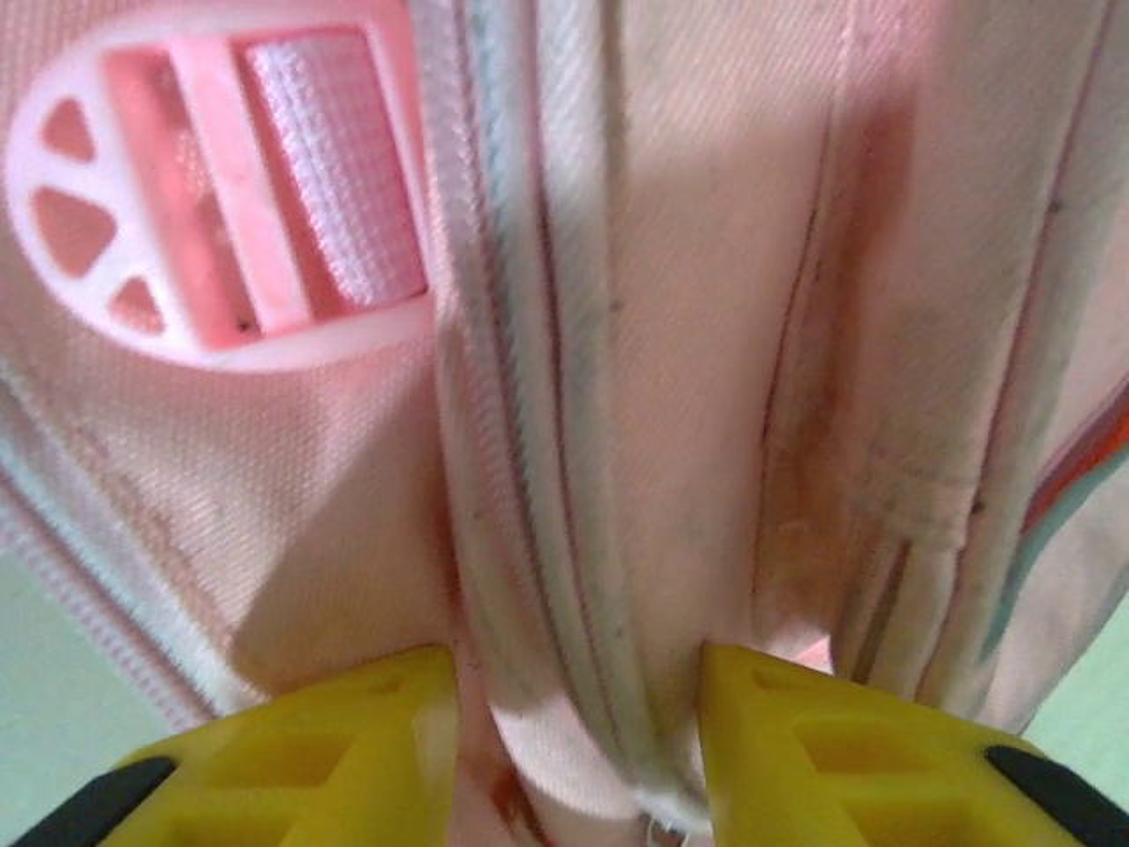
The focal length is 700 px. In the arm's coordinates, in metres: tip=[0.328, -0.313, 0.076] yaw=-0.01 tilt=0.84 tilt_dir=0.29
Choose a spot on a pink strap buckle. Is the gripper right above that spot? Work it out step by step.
Pink strap buckle: pixel (212, 194)
Spot straight below the gripper: (578, 677)
Offset right in the picture ≈ -0.038 m
Offset up in the picture ≈ 0.061 m
Picture right, in the arm's axes = (cos(yaw), sin(yaw)) = (cos(-0.01), sin(-0.01)) = (1.000, -0.010)
Picture up, in the arm's axes = (-sin(yaw), cos(yaw)) = (0.010, 1.000)
Move = offset right × picture right + offset up × picture up = -0.038 × (1.000, -0.010) + 0.061 × (0.010, 1.000) = (-0.037, 0.061) m
New position = tip + move = (0.328, -0.313) + (-0.037, 0.061) = (0.291, -0.252) m
Length of the move = √((-0.037)² + 0.061²) = 0.071 m
Lined up (within 0.02 m)? 0.071 ≥ 0.02, so no
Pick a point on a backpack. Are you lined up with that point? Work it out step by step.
Backpack: pixel (706, 353)
Spot straight below the gripper: (578, 677)
Offset right in the picture ≈ 0.003 m
Offset up in the picture ≈ 0.045 m
Picture right, in the arm's axes = (cos(yaw), sin(yaw)) = (cos(-0.01), sin(-0.01)) = (1.000, -0.010)
Picture up, in the arm's axes = (-sin(yaw), cos(yaw)) = (0.010, 1.000)
Move = offset right × picture right + offset up × picture up = 0.003 × (1.000, -0.010) + 0.045 × (0.010, 1.000) = (0.003, 0.045) m
New position = tip + move = (0.328, -0.313) + (0.003, 0.045) = (0.331, -0.268) m
Length of the move = √(0.003² + 0.045²) = 0.045 m
Lined up (within 0.02 m)? 0.045 ≥ 0.02, so no
